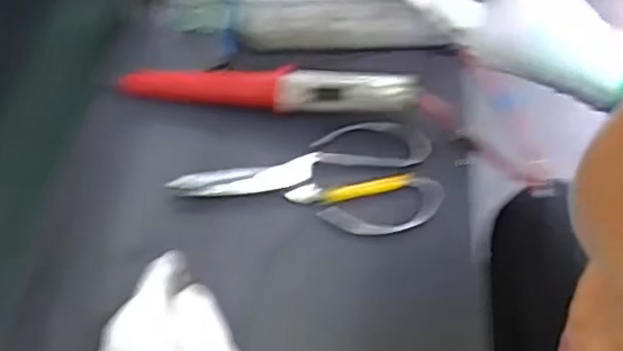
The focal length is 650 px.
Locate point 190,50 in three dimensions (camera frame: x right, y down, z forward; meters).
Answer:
(-0.118, -0.121, 0.642)

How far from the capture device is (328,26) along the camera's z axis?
60.7 cm

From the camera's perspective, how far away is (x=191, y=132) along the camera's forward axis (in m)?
0.567

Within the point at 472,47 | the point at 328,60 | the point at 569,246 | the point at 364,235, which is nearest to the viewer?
the point at 472,47

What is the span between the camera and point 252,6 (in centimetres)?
59.0

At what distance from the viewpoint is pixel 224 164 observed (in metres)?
0.562

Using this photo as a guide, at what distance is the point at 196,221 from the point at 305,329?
12.0cm

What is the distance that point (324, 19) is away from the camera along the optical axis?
59.8 centimetres

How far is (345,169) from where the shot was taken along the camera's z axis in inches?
21.13

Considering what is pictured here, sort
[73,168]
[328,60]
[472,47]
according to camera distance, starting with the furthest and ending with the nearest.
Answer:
[328,60] → [73,168] → [472,47]

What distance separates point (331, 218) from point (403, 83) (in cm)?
13.3

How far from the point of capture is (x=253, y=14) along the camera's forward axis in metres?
0.599

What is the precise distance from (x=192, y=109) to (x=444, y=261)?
0.827ft

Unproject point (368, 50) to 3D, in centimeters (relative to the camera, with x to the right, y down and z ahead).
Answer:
(5.4, -11.8, 63.2)

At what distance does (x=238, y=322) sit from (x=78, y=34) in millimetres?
353

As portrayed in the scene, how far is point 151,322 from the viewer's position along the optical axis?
0.378 meters

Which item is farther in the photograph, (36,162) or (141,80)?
(36,162)

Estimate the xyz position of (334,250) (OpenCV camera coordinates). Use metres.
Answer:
(0.017, 0.057, 0.487)

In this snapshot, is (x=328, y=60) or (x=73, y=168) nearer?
(x=73, y=168)

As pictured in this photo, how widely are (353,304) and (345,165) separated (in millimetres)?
125

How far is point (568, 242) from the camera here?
732 mm

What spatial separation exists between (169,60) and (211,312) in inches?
13.16
